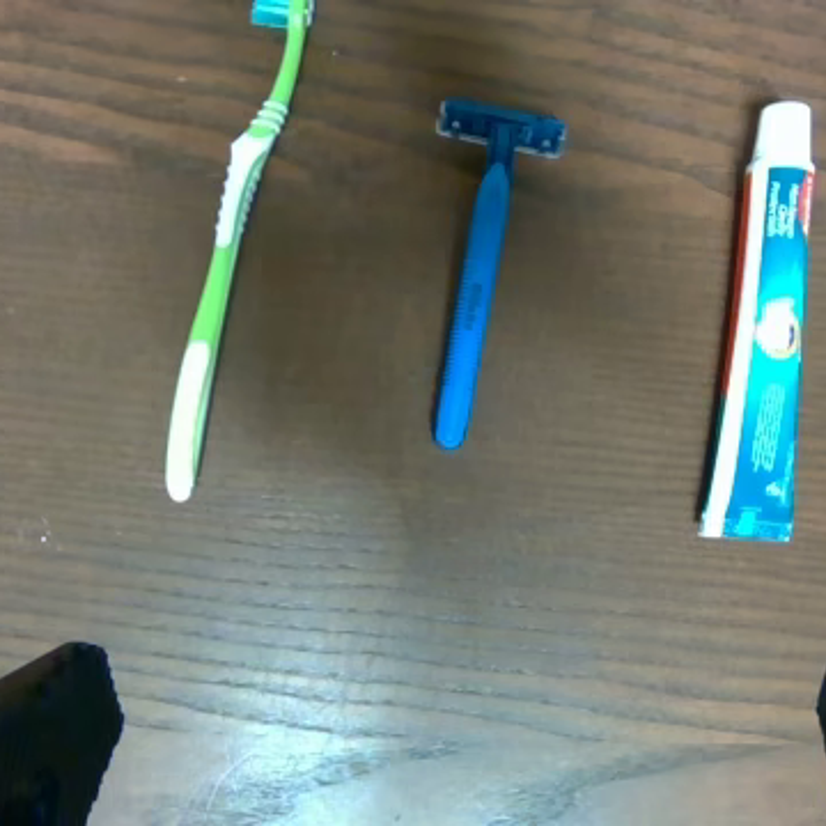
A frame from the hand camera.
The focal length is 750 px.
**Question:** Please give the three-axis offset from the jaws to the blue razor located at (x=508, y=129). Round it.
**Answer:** right 0.02 m / up 0.05 m / forward 0.19 m

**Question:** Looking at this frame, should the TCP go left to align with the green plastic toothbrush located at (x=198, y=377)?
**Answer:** yes

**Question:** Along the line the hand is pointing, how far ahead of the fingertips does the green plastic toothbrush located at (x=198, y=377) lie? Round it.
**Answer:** 0.14 m

